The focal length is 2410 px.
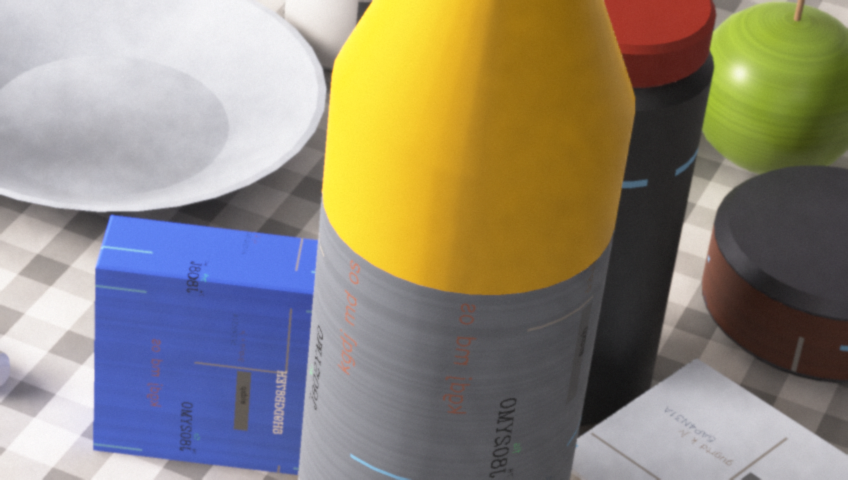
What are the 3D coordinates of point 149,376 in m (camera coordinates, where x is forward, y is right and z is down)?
(0.732, -0.083, 0.041)

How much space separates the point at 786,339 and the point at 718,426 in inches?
2.64

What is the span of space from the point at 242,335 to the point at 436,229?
0.498 feet

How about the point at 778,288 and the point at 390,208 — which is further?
the point at 778,288

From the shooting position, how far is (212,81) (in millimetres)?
911

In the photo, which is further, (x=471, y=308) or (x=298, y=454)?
(x=298, y=454)

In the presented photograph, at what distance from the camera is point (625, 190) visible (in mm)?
718

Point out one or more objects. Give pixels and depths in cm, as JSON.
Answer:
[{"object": "box", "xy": [202, 344], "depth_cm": 72.3}]

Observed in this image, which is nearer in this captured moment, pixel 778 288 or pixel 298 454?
pixel 298 454

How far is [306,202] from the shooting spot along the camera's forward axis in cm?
86.6

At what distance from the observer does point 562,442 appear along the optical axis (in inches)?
25.39

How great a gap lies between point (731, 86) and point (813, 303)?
0.111 metres

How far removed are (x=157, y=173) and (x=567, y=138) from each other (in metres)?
0.318

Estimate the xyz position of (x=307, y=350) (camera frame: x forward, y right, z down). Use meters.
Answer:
(0.721, -0.035, 0.033)

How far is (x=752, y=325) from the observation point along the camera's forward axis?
2.654 feet

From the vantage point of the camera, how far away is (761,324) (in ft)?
2.644

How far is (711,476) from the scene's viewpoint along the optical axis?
2.393 ft

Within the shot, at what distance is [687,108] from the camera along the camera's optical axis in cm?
70.9
